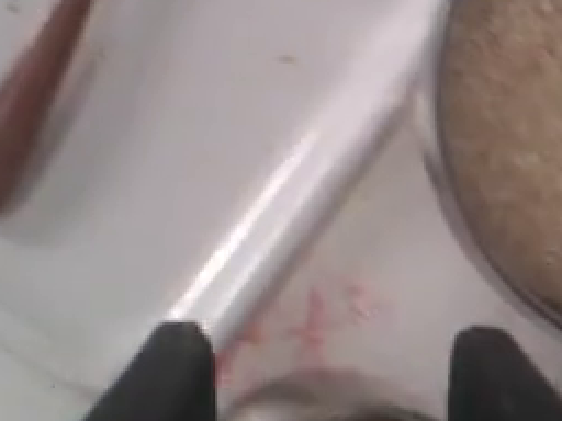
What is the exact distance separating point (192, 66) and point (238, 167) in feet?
0.11

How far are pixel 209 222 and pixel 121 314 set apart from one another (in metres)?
0.04

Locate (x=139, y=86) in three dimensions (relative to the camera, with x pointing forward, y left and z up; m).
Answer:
(0.319, 0.042, 0.037)

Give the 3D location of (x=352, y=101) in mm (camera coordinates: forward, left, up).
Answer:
(318, -21, 32)

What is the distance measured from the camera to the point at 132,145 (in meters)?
0.32

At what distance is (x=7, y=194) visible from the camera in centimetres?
30.7

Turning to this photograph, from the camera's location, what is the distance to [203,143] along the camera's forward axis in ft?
1.04

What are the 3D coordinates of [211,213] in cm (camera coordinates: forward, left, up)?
(31.1, 2.0, -0.1)

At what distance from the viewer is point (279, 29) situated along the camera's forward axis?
1.063 feet

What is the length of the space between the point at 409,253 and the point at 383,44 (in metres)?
0.06

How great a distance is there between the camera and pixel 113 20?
1.055 ft

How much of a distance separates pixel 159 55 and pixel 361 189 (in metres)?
0.07

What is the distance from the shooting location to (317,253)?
312 mm

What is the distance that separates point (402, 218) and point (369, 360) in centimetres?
4.3

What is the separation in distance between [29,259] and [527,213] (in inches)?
5.45

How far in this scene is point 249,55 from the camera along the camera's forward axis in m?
0.32

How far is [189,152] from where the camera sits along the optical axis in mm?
315

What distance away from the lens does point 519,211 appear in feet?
0.90
